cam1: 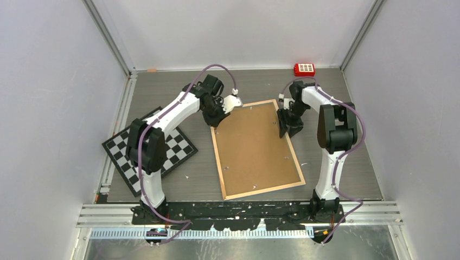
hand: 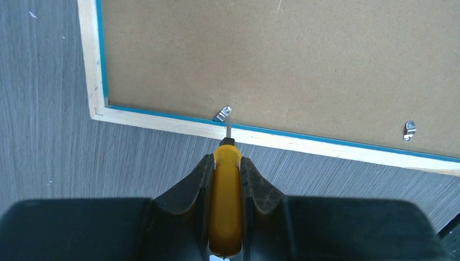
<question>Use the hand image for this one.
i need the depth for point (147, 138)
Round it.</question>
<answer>Somewhere near 25 cm.</answer>
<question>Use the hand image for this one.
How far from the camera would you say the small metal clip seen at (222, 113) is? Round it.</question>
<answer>About 23 cm from the camera.</answer>
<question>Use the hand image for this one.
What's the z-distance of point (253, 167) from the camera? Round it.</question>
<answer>Roughly 11 cm from the viewpoint.</answer>
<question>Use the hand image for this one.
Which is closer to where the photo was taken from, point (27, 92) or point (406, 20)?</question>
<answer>Point (406, 20) is closest.</answer>
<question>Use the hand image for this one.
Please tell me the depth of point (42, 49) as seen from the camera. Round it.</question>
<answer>Its depth is about 21 cm.</answer>
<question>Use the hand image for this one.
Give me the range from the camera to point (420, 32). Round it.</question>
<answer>Looks like 19 cm.</answer>
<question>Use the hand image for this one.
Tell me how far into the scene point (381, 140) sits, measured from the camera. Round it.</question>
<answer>That's 24 cm.</answer>
